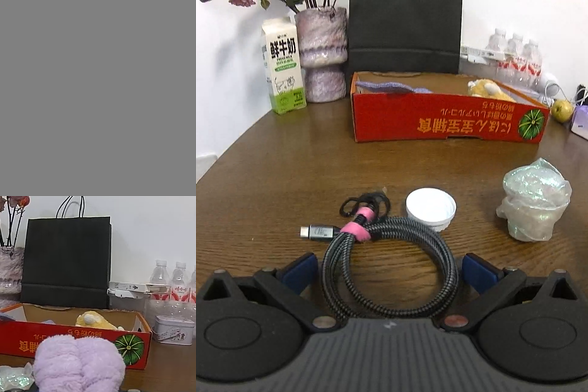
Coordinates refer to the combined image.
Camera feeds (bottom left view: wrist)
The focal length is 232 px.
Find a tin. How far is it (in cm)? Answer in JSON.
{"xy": [175, 333], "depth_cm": 58.1}
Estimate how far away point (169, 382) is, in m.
0.36
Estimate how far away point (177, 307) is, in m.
0.65
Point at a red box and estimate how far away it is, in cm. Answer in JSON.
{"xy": [4, 336], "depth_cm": 43.7}
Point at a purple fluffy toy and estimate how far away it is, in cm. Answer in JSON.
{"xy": [77, 381], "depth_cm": 10.8}
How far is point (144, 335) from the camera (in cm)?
39.3
